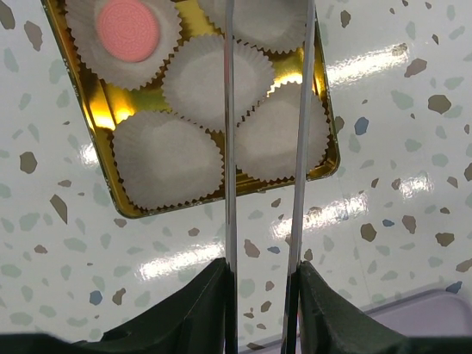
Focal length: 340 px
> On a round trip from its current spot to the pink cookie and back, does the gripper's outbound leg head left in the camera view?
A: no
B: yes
B
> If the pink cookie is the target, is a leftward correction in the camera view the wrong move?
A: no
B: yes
A
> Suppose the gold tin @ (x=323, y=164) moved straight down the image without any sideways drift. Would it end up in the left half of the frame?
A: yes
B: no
B
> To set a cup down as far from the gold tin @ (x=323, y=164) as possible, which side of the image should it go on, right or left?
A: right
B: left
B
